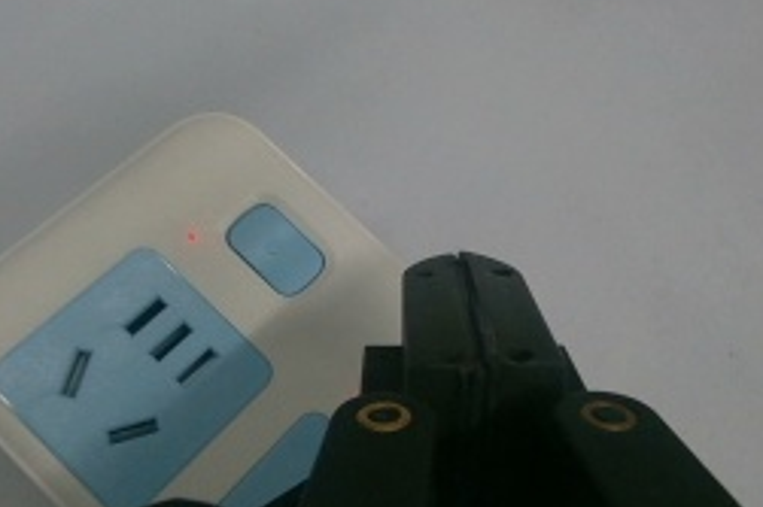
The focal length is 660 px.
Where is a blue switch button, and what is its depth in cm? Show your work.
Pixel: (275, 250)
Edges: (242, 213), (311, 281)
Span in the image = sqrt((311 - 242)^2 + (281 - 213)^2) = 97 px
Actual span ≈ 1.8 cm
Distance from the camera = focal length * actual span / span in the image = 660 * 1.8 / 97 = 12.2 cm
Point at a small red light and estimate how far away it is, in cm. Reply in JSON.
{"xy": [193, 235], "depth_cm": 12.0}
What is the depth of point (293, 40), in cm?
17.2
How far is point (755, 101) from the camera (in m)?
0.196
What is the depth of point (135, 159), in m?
0.123
